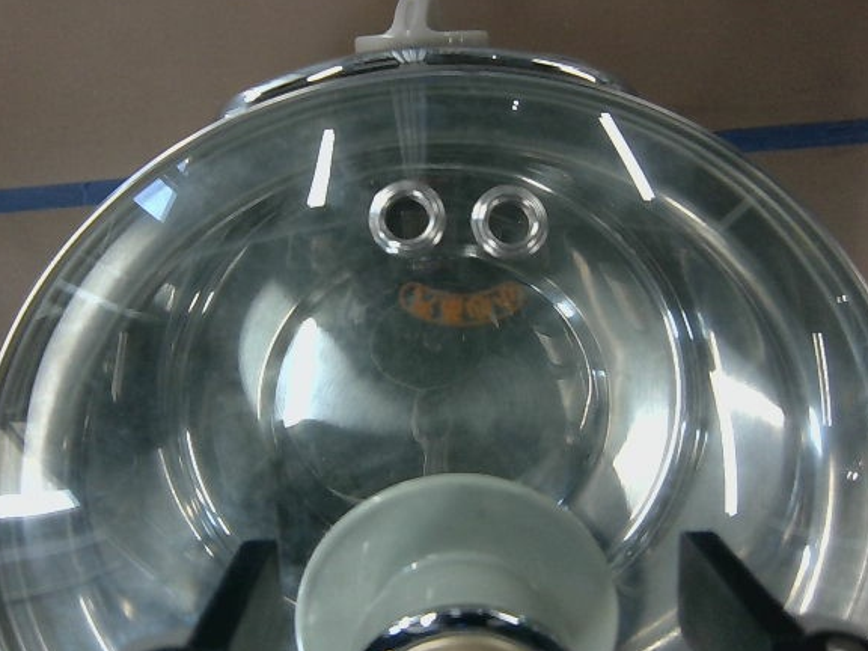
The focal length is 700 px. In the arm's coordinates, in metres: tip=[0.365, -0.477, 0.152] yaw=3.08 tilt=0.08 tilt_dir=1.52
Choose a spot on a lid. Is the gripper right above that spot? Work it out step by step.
Lid: at (366, 351)
Spot straight below the gripper: (475, 552)
Offset right in the picture ≈ -0.032 m
Offset up in the picture ≈ 0.021 m
Picture right, in the arm's axes = (cos(yaw), sin(yaw)) = (cos(3.08), sin(3.08)) = (-0.998, 0.062)
Picture up, in the arm's axes = (-sin(yaw), cos(yaw)) = (-0.062, -0.998)
Move = offset right × picture right + offset up × picture up = -0.032 × (-0.998, 0.062) + 0.021 × (-0.062, -0.998) = (0.031, -0.023) m
New position = tip + move = (0.365, -0.477) + (0.031, -0.023) = (0.396, -0.500) m
Length of the move = √(0.031² + (-0.023)²) = 0.039 m
Lined up (within 0.02 m)? 0.039 ≥ 0.02, so no
